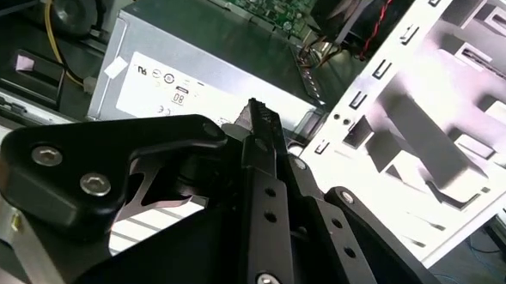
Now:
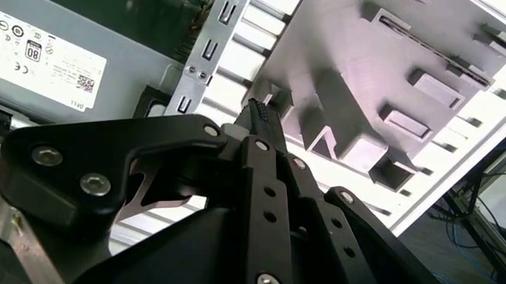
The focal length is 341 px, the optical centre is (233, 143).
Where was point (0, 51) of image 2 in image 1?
[148, 96]
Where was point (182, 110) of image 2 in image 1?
[319, 151]
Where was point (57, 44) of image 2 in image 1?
[203, 89]
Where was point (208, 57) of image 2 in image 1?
[355, 106]
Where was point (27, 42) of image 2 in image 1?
[176, 88]
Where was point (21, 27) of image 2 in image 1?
[172, 75]
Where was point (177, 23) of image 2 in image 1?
[286, 60]
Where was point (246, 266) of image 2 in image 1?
on the gripper
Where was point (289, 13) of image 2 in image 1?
hidden
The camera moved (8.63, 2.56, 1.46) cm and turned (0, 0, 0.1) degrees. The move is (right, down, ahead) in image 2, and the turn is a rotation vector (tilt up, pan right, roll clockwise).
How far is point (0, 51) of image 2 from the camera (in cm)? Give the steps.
Same point in image 1: (148, 96)
Lens distortion: small
Without the rotation = (148, 96) rotated by (0, 0, -0.1) degrees = (148, 96)
Disparity in x = 148 - 0 = 148 px
Pixels from centre = 148 - 233 = -85 px
Depth = (focal length × move right - pixels from centre × move ahead) / disparity = (341 × 8.63 - (-85) × 1.46) / 148 = (2942.83 - (-124.1)) / 148 = 3066.93 / 148 = 20.7 cm
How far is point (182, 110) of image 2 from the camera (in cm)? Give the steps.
Same point in image 1: (319, 151)
Lens distortion: small
Without the rotation = (319, 151) rotated by (0, 0, -0.1) degrees = (319, 151)
Disparity in x = 319 - 182 = 137 px
Pixels from centre = 319 - 233 = 86 px
Depth = (focal length × move right - pixels from centre × move ahead) / disparity = (341 × 8.63 - 86 × 1.46) / 137 = (2942.83 - 125.56) / 137 = 2817.27 / 137 = 20.6 cm
